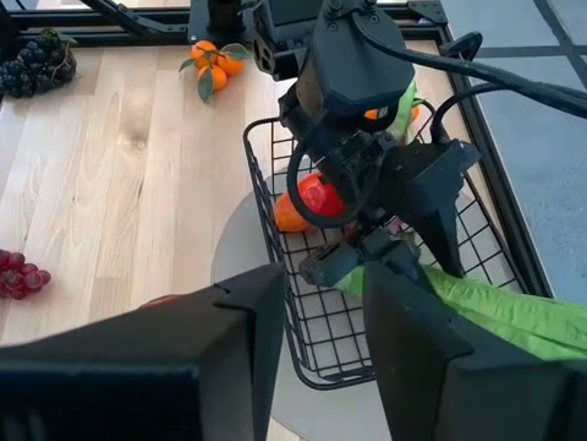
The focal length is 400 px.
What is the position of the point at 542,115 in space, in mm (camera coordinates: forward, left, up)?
(1804, -1108, 467)

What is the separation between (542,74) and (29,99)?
2.16m

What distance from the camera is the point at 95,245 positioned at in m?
0.49

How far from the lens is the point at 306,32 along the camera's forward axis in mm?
344

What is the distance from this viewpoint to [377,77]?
0.29 m

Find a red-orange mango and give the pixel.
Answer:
[308, 202]

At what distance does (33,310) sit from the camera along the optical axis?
44.8cm

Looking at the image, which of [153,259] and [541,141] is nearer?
[153,259]

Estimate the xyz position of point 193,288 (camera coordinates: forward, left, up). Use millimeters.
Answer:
(473, 121, -82)

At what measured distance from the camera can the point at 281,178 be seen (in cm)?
55.8

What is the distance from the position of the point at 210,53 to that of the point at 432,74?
0.37 m

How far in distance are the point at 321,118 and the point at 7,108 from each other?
1.833 ft

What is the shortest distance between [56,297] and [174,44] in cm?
46.5

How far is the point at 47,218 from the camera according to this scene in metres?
0.51

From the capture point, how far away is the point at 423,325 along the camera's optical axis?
7.3cm

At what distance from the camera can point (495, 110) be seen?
5.906ft

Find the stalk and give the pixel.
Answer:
[498, 319]

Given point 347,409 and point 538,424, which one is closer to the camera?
point 538,424

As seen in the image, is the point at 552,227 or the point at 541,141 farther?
the point at 541,141
